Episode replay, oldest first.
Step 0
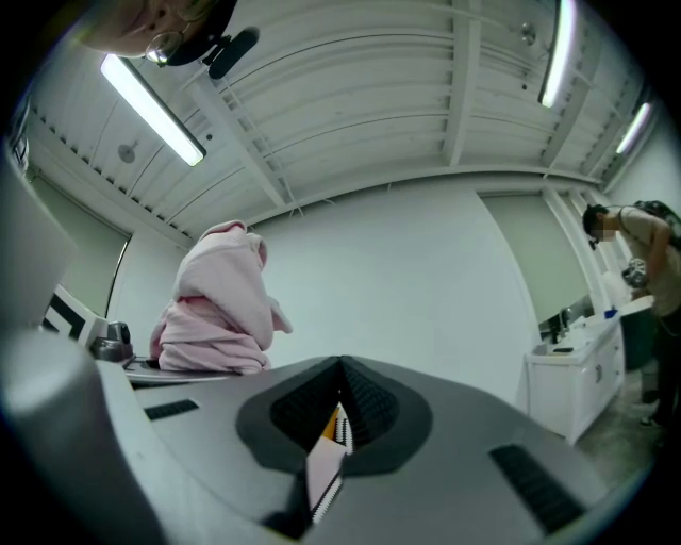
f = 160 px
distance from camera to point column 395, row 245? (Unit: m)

Roughly 1.32 m

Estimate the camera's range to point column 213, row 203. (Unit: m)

Roughly 1.47 m

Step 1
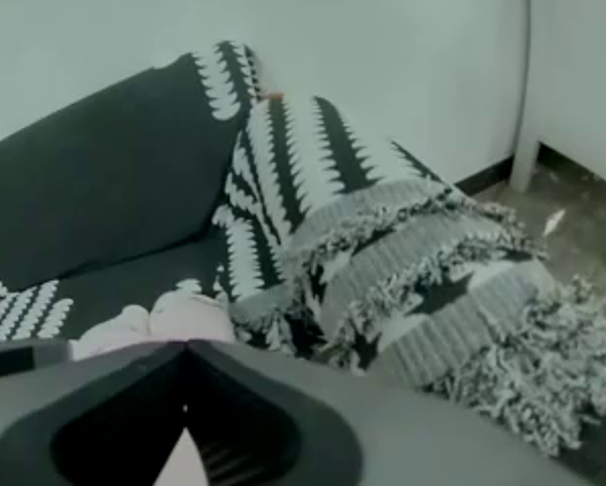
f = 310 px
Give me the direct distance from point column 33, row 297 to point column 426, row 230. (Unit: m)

Roughly 0.66 m

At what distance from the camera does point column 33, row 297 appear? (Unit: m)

Roughly 0.46 m

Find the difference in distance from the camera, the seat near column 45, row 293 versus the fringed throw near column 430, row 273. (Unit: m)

Roughly 0.26 m

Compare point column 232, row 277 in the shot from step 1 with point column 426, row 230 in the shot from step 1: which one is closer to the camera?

Point column 426, row 230 in the shot from step 1

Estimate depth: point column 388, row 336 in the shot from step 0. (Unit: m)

Roughly 1.05 m

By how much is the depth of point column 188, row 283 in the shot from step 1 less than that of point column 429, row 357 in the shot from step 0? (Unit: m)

0.49 m

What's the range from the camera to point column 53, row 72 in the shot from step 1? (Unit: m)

Roughly 0.34 m

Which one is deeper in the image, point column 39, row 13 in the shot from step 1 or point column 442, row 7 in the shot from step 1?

Point column 442, row 7 in the shot from step 1

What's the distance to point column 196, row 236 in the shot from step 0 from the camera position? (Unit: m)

Roughly 1.84 m

